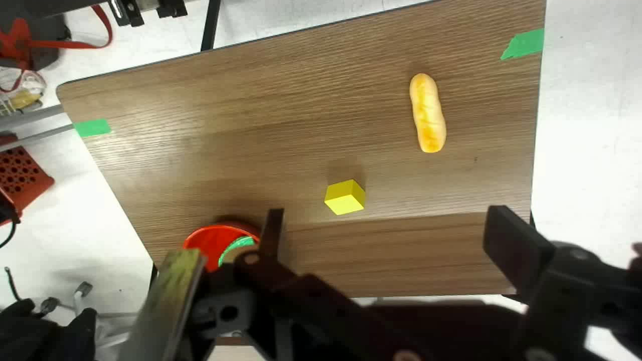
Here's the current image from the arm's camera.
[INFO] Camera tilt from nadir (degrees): 33
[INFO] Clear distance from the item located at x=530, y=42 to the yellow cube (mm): 226
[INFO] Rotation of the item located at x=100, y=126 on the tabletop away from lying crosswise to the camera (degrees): 12
